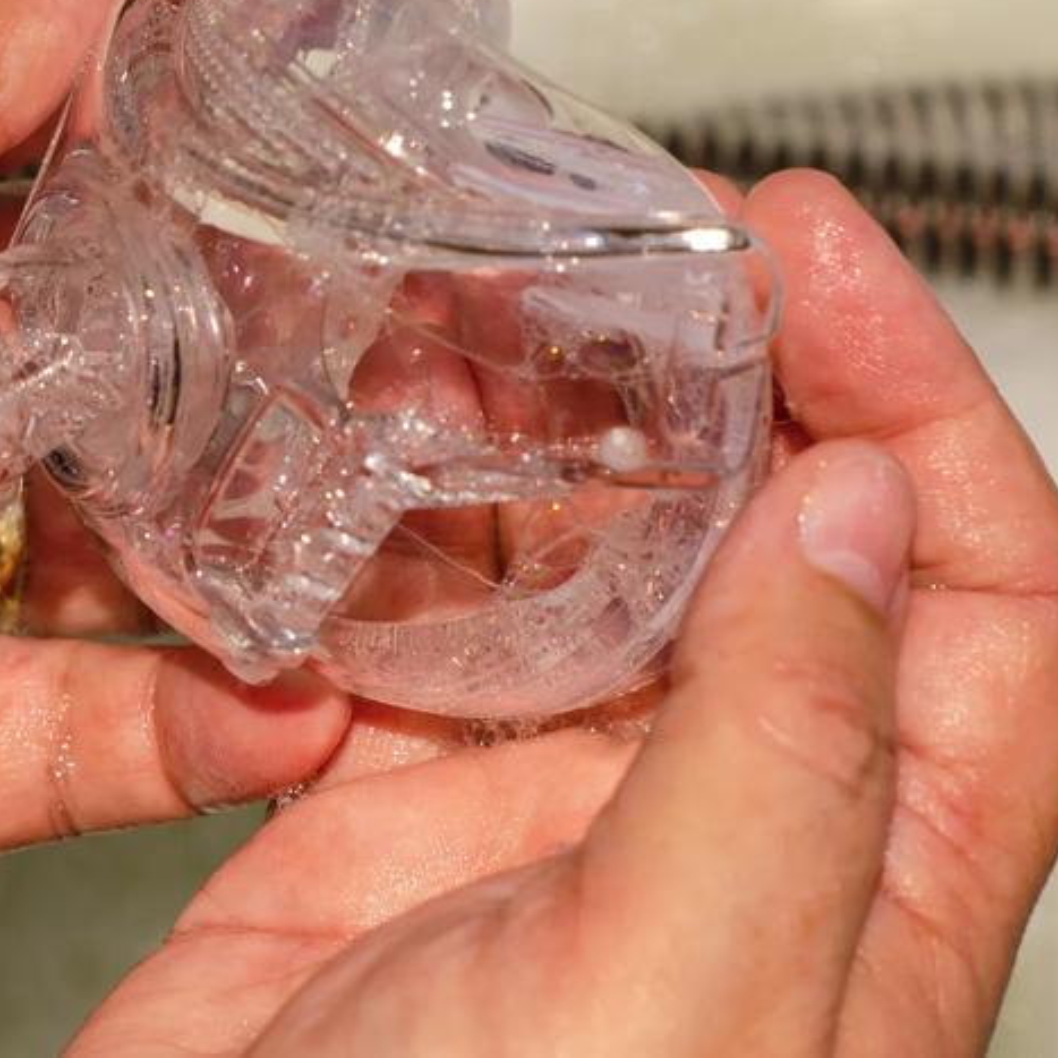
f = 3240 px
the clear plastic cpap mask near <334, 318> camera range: 34.5 cm
